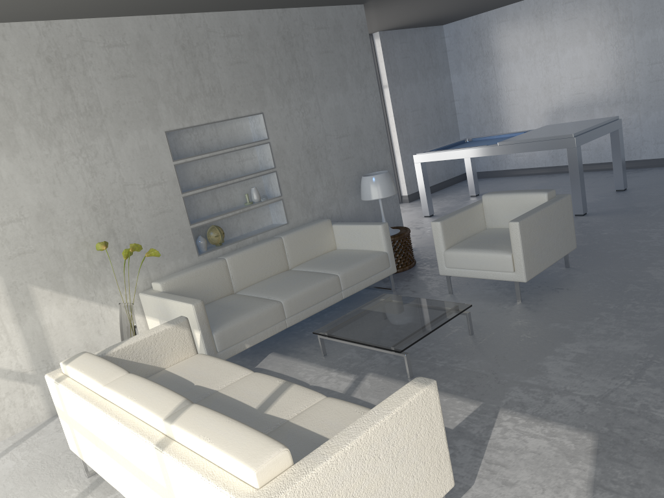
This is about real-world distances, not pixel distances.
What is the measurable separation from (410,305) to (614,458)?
1.78 meters

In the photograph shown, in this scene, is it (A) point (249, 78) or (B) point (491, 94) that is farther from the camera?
(B) point (491, 94)

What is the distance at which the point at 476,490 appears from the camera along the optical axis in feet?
7.57

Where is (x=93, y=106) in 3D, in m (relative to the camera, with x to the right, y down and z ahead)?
(-1.64, -0.98, 3.95)

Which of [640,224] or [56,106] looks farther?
[640,224]

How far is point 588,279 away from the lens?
4247 mm

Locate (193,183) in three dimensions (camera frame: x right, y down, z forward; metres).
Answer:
(-1.13, -0.54, 4.71)

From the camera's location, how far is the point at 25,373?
3722 mm

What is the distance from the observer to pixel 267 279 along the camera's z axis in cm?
465

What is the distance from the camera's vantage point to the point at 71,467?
3.14 meters

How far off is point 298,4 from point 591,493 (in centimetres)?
433

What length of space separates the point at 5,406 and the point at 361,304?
2614 mm

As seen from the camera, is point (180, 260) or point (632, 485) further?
point (180, 260)

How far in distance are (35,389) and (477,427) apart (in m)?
2.83

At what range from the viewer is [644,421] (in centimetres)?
251

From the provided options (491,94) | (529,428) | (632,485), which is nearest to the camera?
(632,485)

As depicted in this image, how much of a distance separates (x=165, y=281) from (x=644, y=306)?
3200mm

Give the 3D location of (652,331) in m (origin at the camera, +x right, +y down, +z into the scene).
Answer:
(1.83, 0.47, 3.28)

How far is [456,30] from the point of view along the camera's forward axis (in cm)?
900

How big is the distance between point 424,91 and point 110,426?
765 cm

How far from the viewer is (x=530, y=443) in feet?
8.28

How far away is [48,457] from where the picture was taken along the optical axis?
330 cm

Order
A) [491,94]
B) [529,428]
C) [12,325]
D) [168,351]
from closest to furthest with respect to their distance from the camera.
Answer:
[529,428], [168,351], [12,325], [491,94]
